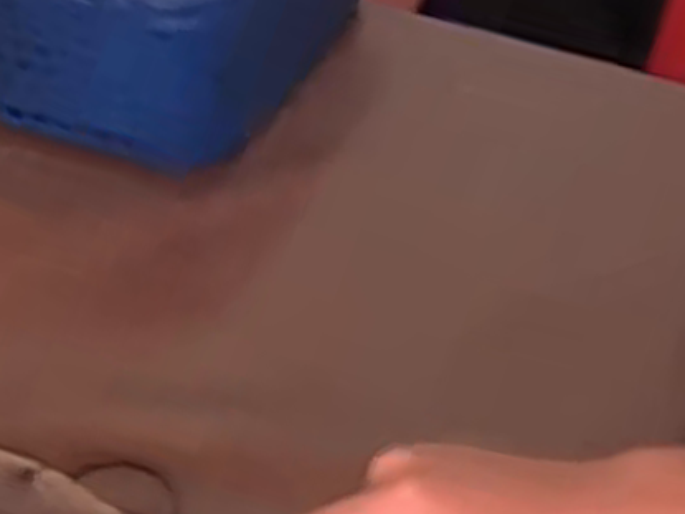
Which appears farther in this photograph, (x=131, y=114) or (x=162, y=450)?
(x=131, y=114)

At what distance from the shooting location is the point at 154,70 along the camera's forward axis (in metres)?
0.75

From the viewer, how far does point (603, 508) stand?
0.47 meters

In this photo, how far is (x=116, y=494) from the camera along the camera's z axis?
0.57 meters

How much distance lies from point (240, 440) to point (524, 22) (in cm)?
158.1

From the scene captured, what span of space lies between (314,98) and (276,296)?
0.15m

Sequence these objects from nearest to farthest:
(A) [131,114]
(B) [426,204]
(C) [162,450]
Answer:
1. (C) [162,450]
2. (A) [131,114]
3. (B) [426,204]

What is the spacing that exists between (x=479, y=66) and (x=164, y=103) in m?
0.25

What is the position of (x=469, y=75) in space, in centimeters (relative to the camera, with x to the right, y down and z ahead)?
(9.1, -12.9, 89.9)

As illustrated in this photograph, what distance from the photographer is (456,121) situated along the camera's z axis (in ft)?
2.94

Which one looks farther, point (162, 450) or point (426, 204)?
point (426, 204)

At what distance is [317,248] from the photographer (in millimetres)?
920

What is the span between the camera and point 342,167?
35.30 inches

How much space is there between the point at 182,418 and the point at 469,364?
369mm

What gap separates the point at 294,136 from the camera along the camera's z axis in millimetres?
888

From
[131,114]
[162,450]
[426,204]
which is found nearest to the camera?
[162,450]

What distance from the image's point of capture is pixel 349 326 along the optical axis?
0.94 m

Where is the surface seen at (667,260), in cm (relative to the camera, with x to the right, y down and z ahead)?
(23.4, 0.3, 90.5)

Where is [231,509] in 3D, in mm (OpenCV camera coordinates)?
(-53, 122, 588)

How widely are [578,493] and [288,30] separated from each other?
1.463ft

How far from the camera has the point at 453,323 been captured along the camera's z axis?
936 millimetres

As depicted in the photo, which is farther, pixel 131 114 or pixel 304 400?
pixel 304 400

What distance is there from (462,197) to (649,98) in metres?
0.14
